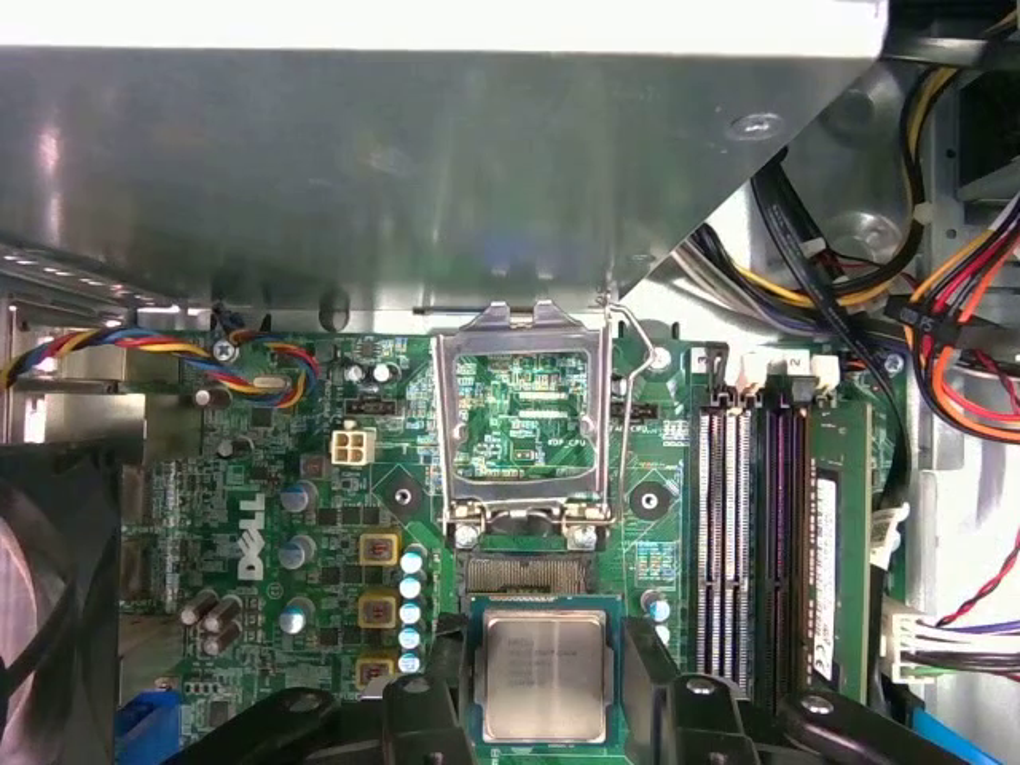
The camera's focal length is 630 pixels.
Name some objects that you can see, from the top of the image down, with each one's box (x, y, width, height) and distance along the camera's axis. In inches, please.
- multicolored wire bundle: [905, 196, 115, 247], 6.1 in
- metal CPU socket bracket: [434, 301, 180, 247], 7.4 in
- multicolored wire bundle: [0, 327, 320, 81], 4.9 in
- green computer motherboard: [123, 335, 769, 408], 7.5 in
- white cable connector: [811, 354, 31, 41], 6.9 in
- green RAM module: [810, 400, 63, 301], 6.5 in
- black cooling fan: [0, 445, 120, 320], 5.0 in
- white cable connector: [870, 504, 40, 67], 6.9 in
- white cable connector: [880, 596, 56, 88], 6.6 in
- multicolored wire bundle: [899, 620, 121, 61], 6.0 in
- blue plastic part: [115, 690, 67, 75], 7.0 in
- blue plastic part: [912, 709, 89, 56], 6.5 in

